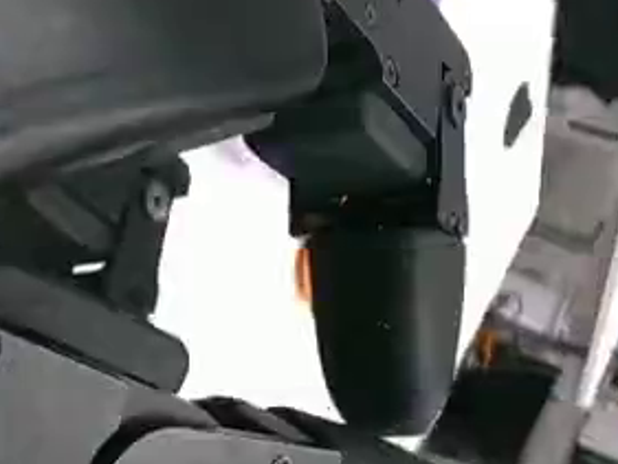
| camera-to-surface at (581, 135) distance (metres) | 1.165 |
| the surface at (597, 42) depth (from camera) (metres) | 1.023 |
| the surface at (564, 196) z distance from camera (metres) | 1.288 |
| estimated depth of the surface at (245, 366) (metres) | 0.414 |
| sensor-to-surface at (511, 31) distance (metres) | 0.630 |
